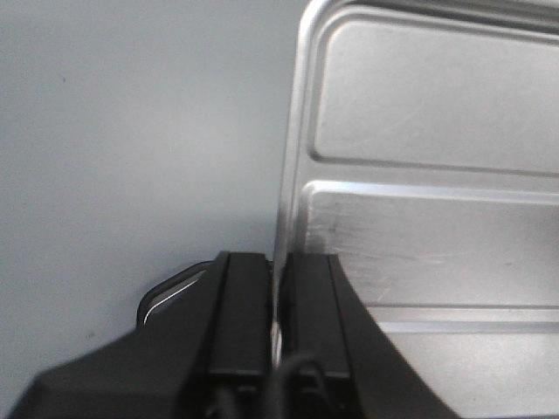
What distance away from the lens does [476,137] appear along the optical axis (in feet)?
0.42

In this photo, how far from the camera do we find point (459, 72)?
0.12 meters

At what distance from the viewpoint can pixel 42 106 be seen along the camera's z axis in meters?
0.91

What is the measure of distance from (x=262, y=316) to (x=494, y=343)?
0.10 meters

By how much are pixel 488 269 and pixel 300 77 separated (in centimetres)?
8.8

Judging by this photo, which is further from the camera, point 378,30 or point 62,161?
point 62,161

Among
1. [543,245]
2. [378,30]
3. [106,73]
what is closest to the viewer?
[378,30]

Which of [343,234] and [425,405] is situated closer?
[425,405]

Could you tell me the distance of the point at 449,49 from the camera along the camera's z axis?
120 mm

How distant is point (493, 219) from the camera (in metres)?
0.14

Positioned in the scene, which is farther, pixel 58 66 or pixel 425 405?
pixel 58 66

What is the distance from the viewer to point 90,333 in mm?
937

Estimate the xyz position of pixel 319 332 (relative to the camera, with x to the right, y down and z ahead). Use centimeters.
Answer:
(1.0, 2.7, 8.3)

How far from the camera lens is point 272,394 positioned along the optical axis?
74 mm

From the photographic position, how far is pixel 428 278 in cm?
13.9

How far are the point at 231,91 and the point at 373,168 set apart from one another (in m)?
0.84

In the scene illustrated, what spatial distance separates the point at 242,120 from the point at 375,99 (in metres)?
0.83

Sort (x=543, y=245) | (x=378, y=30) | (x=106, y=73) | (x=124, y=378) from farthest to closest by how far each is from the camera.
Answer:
(x=106, y=73), (x=543, y=245), (x=378, y=30), (x=124, y=378)

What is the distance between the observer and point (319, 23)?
115 mm

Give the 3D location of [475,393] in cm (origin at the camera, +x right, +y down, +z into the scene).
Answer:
(7.4, 7.3, 15.6)

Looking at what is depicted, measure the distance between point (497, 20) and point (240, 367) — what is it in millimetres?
112

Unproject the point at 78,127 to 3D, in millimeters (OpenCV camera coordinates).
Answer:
(-404, -131, 916)

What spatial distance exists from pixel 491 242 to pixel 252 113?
83.0 centimetres
